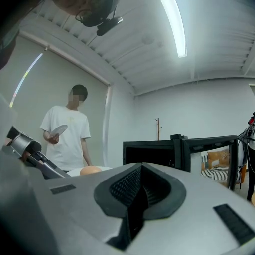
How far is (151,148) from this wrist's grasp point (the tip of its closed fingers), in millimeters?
204

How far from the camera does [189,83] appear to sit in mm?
1601

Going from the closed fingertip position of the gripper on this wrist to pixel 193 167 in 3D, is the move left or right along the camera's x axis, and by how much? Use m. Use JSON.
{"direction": "right", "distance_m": 0.150}

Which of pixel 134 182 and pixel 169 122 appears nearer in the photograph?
pixel 134 182

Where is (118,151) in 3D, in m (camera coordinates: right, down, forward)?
(-0.229, 0.574, 1.782)

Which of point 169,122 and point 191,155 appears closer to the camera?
point 191,155

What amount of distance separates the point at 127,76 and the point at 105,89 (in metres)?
0.829

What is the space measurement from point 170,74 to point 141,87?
1049 mm

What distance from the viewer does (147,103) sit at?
2.388m

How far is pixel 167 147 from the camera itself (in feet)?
0.733

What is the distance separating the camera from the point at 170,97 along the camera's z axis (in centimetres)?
192.6

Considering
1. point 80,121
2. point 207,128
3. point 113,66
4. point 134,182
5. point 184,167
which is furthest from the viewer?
point 113,66

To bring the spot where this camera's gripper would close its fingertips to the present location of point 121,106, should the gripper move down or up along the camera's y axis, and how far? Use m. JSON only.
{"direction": "up", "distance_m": 0.615}

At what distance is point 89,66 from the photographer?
1.284m

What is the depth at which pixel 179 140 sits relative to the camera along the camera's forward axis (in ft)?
0.502

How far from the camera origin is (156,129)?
6.639ft

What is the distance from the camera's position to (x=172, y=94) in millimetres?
1899

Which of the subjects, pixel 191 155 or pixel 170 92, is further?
pixel 170 92

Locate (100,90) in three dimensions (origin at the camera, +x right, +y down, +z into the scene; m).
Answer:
(-0.661, -0.875, 1.699)

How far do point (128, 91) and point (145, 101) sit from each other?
2.218ft

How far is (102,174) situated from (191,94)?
8.285 ft

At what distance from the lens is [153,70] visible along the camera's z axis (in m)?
1.689

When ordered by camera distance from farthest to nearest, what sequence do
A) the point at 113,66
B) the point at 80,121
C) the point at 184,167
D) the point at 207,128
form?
the point at 113,66 > the point at 207,128 > the point at 80,121 > the point at 184,167

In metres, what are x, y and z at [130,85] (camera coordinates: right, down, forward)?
(0.056, -1.458, 2.420)

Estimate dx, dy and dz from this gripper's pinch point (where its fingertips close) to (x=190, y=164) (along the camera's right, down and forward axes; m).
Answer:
(0.127, 0.038, 0.020)

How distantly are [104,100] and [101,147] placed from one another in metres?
1.069

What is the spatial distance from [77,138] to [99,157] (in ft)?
3.166
